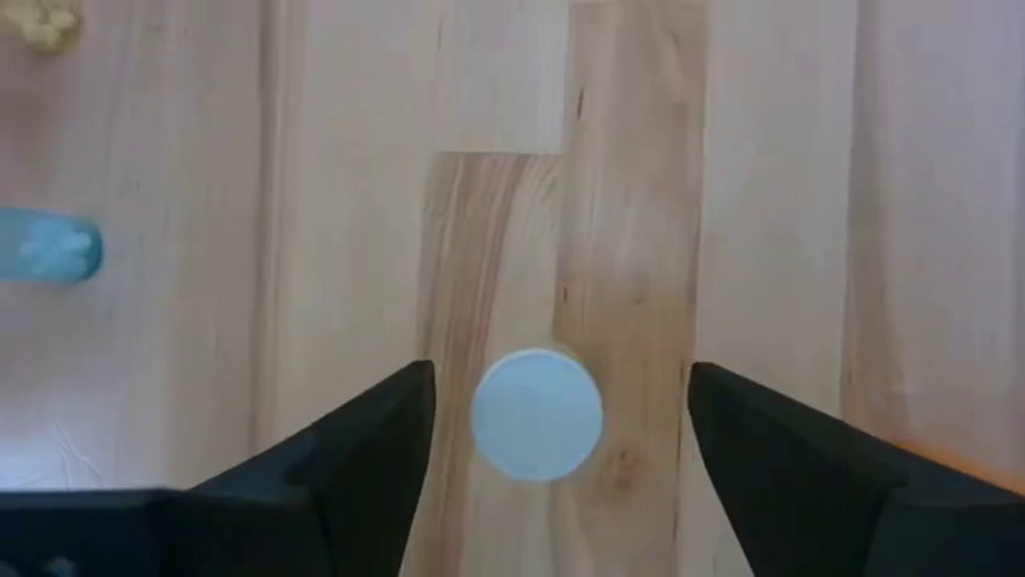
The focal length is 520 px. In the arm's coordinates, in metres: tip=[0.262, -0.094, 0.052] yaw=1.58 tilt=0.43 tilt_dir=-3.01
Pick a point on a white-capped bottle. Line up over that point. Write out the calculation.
White-capped bottle: pixel (537, 412)
Spot straight below the gripper: (565, 383)
Gap right in the picture ≈ -0.006 m
Gap up in the picture ≈ -0.006 m
Picture right, in the arm's axes = (cos(yaw), sin(yaw)) = (cos(1.58), sin(1.58)) = (-0.009, 1.000)
Picture up, in the arm's axes = (-sin(yaw), cos(yaw)) = (-1.000, -0.009)
Move = gap right × picture right + gap up × picture up = -0.006 × (-0.009, 1.000) + (-0.006) × (-1.000, -0.009) = (0.006, -0.006) m
New position = tip + move = (0.262, -0.094) + (0.006, -0.006) = (0.268, -0.100) m
Length of the move = √(0.006² + (-0.006)²) = 0.008 m
Lined up already (within 0.02 m)? 0.008 < 0.02, so yes
